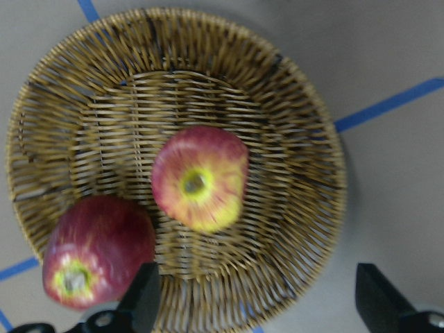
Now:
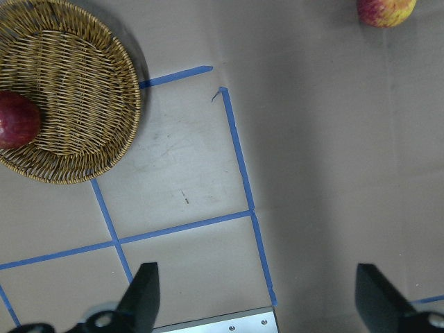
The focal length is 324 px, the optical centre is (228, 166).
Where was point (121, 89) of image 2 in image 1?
[286, 152]
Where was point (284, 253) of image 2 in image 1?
out of view
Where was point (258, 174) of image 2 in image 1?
out of view
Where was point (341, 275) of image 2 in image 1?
out of view
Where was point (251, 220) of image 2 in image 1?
out of view
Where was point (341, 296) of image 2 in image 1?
out of view
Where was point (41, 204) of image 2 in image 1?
out of view
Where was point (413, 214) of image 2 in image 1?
out of view
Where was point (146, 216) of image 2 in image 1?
out of view
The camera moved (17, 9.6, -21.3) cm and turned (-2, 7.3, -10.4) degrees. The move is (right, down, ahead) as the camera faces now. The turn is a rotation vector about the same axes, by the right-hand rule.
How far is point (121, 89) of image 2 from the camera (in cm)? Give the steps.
In image 1: (286, 152)
Lens distortion: small
Corrected for the turn = (286, 152) rotated by (2, -7.3, 10.4) degrees = (247, 148)
Shift in x = 247 − 121 = 126 px
Pixels from centre = 247 − 228 = 19 px
Depth = (focal length × move right − pixels from centre × move ahead) / shift = (324 × 17 − 19 × (-21.3)) / 126 = (5508 − (-404.7)) / 126 = 5912.7 / 126 = 46.9 cm
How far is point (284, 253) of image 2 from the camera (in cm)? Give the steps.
In image 1: out of view, so can't triangulate
Depth ≈ 57.1 cm
